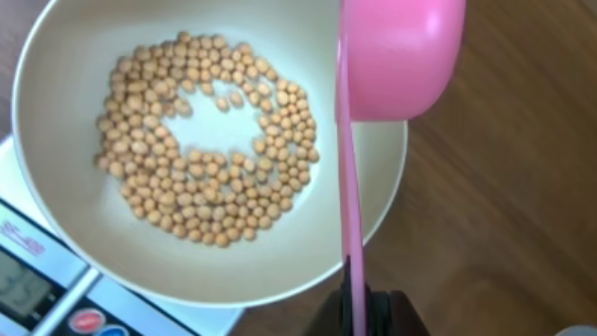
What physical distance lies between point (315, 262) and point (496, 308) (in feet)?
0.65

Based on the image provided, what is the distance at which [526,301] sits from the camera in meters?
0.36

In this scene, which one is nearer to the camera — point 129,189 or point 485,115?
point 129,189

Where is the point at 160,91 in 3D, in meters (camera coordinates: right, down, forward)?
(-0.069, -0.039, 0.260)

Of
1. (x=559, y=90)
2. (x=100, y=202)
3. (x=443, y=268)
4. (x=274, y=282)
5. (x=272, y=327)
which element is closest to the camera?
(x=274, y=282)

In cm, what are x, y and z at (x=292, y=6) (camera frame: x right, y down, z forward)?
(-0.3, -8.6, 26.0)

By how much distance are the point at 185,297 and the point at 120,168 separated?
82mm

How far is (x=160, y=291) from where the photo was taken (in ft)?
0.67

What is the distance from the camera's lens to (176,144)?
0.26m

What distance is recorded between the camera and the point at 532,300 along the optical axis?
36.6 centimetres

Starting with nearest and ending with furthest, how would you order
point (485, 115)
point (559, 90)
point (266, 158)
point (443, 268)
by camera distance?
point (266, 158)
point (443, 268)
point (485, 115)
point (559, 90)

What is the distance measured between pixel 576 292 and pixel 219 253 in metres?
0.30

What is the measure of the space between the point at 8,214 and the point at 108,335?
3.06 inches

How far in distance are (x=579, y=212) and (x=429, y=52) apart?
1.158 ft

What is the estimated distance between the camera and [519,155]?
1.253ft

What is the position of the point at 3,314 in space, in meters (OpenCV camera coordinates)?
(-0.140, 0.070, 0.262)

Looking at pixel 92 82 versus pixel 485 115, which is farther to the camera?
pixel 485 115

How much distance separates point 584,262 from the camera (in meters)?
0.39

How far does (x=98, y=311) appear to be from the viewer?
0.27 m

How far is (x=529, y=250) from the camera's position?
1.220ft

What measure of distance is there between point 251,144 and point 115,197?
0.07m

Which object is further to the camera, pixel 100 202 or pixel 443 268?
pixel 443 268

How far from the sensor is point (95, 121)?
0.25m
